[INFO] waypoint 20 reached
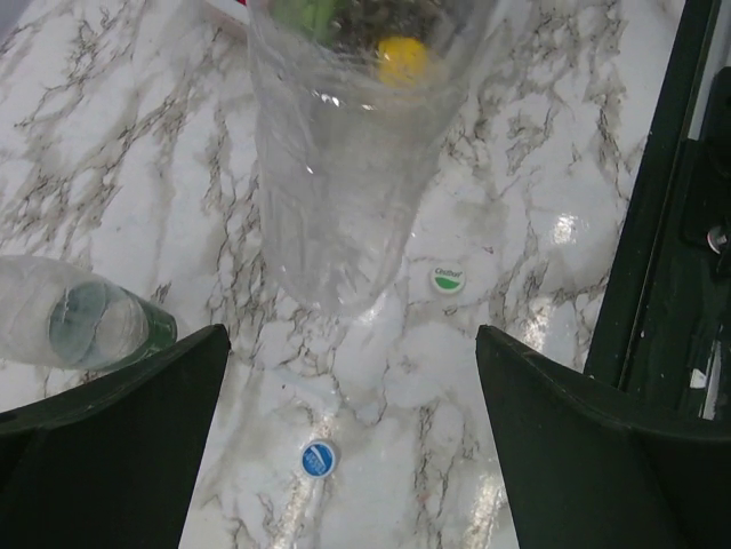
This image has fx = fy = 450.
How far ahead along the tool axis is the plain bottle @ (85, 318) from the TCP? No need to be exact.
0.07 m
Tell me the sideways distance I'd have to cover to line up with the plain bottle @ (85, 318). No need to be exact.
Left 0.16 m
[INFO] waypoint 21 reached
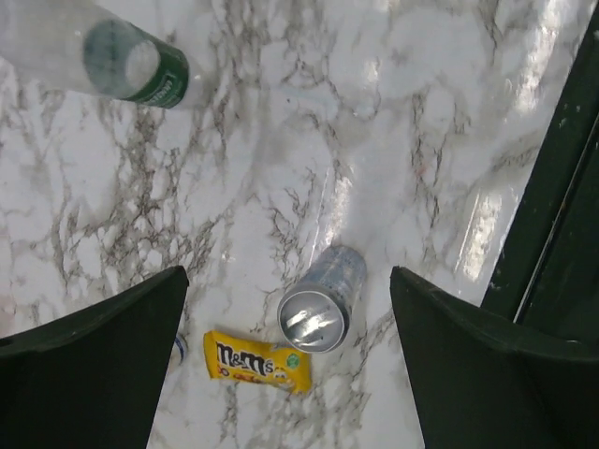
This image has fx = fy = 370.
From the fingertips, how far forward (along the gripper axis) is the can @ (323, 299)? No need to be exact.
0.04 m
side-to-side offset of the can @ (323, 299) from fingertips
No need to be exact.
Right 0.02 m
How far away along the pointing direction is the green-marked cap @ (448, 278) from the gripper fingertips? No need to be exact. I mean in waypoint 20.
0.18 m
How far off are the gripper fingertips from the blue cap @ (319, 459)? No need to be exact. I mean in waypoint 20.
0.25 m
